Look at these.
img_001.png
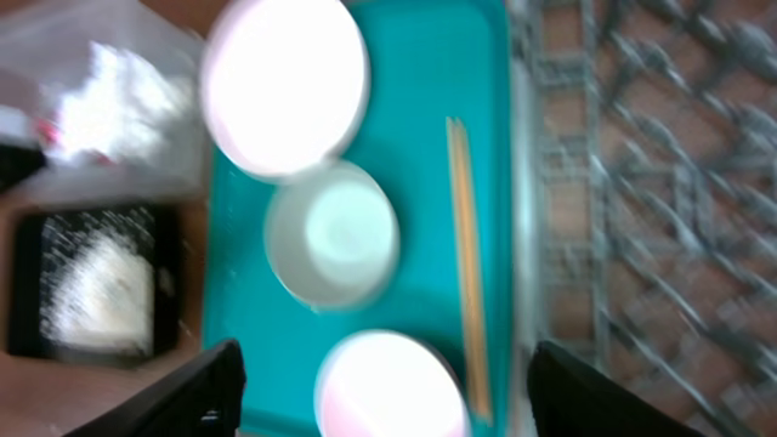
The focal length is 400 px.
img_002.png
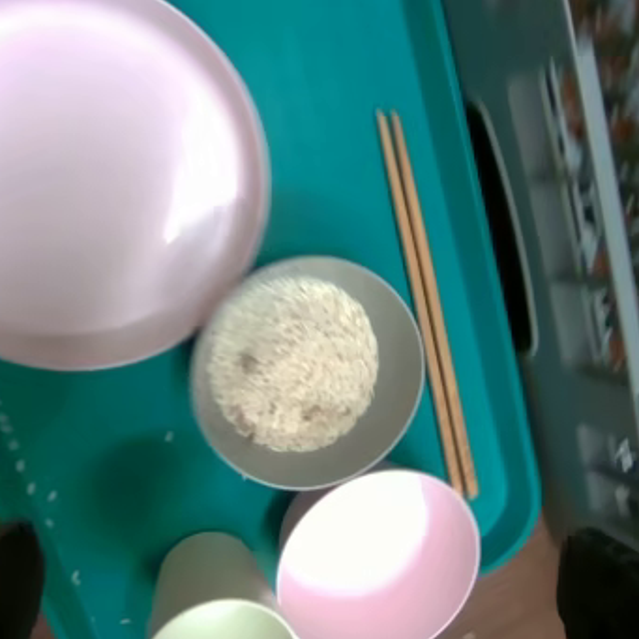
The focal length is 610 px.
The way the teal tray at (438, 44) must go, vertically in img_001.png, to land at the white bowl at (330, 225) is down.
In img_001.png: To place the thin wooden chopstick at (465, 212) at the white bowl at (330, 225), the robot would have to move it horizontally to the left in the image.
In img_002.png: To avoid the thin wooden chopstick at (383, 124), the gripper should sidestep left.
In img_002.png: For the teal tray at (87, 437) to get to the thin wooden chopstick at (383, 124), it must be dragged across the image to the right.
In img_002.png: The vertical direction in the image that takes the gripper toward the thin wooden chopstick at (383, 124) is up.
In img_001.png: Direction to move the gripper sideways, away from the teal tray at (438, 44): left.
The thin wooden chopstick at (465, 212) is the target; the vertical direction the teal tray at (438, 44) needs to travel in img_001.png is down.
